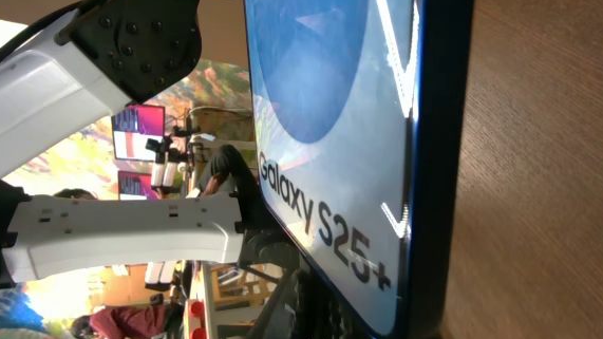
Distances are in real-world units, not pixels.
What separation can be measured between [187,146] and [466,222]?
1.943m

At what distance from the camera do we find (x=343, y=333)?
0.060 m

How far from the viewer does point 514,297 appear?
25.7 cm

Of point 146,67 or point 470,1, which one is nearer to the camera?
point 470,1

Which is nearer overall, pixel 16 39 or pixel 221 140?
pixel 16 39

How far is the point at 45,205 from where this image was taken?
0.313m

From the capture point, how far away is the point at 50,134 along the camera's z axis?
0.236m

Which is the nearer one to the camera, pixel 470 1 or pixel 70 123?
pixel 470 1

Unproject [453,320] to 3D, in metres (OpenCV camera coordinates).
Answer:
(0.139, 0.137, 0.310)

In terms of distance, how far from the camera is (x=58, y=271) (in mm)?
309

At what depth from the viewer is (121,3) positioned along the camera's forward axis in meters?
0.193

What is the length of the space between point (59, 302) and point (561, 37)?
12.487 ft

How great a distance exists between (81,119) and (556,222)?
33.2 centimetres

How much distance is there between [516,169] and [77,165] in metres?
2.569

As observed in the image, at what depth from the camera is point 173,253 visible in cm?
34.2

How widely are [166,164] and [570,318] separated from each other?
2095 mm

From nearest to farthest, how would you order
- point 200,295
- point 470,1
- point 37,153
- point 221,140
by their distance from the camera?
1. point 470,1
2. point 37,153
3. point 200,295
4. point 221,140

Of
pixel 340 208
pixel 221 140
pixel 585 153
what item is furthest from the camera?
pixel 221 140

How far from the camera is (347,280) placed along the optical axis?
62 mm

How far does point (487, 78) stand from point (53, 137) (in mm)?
336

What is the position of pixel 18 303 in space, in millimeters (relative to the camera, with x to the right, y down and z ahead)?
(-2420, 1147, 3006)

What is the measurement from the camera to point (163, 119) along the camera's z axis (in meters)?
2.148

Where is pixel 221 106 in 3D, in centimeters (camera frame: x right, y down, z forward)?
(-51.2, -40.7, 220.3)
